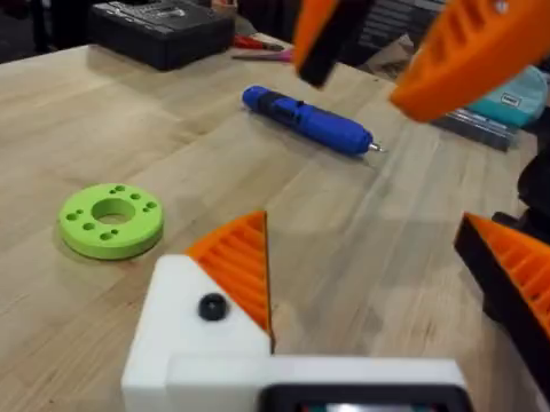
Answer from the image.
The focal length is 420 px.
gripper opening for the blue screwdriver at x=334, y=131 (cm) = 4.3
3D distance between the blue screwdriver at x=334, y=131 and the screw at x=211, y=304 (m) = 0.469
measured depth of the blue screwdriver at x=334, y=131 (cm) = 57.9
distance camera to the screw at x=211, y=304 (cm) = 14.6
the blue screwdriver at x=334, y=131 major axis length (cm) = 22.4
